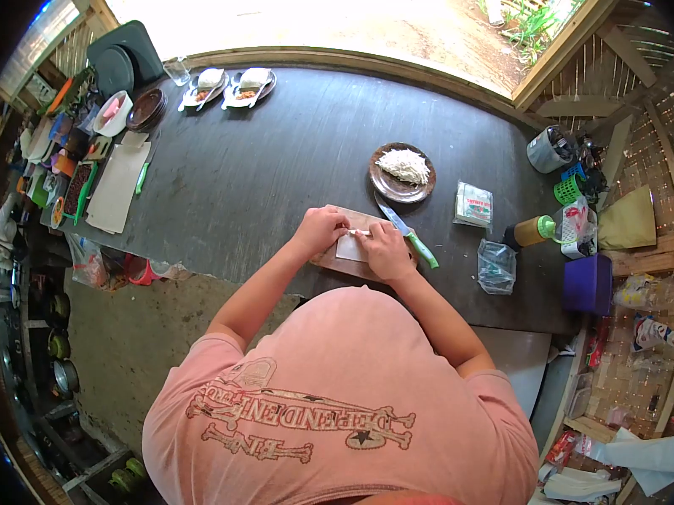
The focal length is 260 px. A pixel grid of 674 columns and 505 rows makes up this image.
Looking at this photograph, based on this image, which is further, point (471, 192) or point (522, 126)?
point (522, 126)

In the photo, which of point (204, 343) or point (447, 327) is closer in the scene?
point (204, 343)

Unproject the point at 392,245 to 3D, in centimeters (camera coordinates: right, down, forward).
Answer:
(12.6, -1.7, 57.4)

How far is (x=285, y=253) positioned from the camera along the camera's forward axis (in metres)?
0.514

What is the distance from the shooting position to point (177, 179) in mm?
703

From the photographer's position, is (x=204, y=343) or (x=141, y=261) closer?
(x=204, y=343)

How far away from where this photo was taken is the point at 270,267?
1.618 ft

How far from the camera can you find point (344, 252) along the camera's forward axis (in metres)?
0.646

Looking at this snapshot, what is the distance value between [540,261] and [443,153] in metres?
0.491

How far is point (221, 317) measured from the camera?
17.36 inches

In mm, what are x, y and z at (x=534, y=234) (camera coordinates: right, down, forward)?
(529, -56, 545)

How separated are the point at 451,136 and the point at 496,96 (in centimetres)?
31.5

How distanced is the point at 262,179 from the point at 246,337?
436 mm

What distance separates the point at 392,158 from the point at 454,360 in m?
0.542

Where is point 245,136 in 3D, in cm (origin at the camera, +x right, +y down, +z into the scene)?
(-29.1, -36.7, 72.1)

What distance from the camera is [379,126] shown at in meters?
0.725

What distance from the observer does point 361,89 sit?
0.754m

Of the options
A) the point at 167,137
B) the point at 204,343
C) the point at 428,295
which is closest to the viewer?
the point at 204,343

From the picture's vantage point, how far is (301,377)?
251 mm

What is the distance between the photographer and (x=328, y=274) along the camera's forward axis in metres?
0.665

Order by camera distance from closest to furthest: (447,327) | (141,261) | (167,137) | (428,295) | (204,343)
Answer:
1. (204,343)
2. (447,327)
3. (428,295)
4. (167,137)
5. (141,261)

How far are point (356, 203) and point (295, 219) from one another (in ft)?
0.549

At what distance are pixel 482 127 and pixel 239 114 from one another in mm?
844
